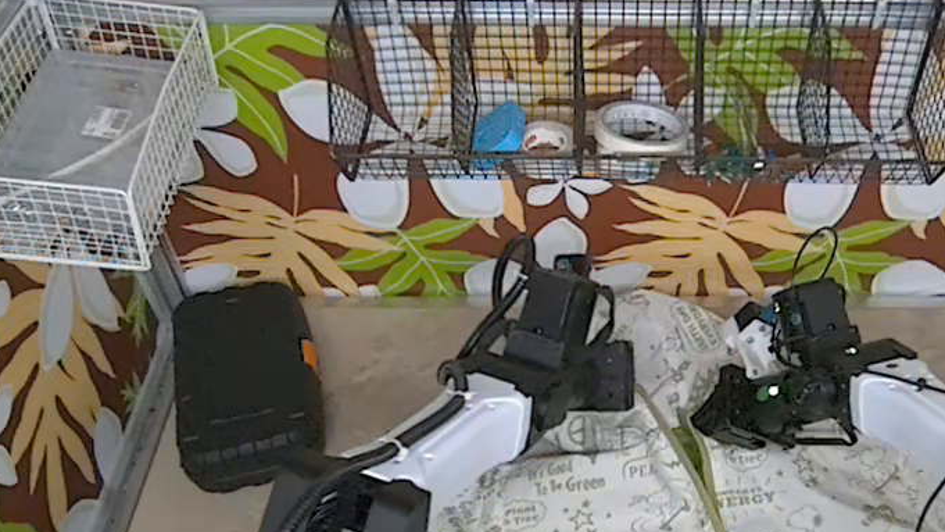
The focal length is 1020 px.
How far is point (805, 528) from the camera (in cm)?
103.0
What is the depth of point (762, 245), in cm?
121.2
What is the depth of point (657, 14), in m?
0.948
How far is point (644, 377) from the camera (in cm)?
112.2
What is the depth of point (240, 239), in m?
1.204
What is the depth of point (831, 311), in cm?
92.2
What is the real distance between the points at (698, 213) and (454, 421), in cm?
56.4
